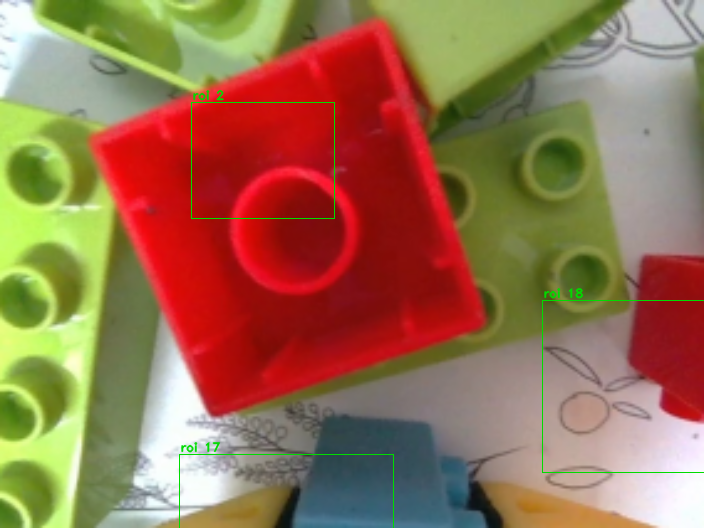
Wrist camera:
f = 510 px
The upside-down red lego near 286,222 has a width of 31 millimeters.
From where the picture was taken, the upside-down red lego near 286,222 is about 62 millimeters away.
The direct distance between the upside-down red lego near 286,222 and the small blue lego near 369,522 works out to 38 millimeters.
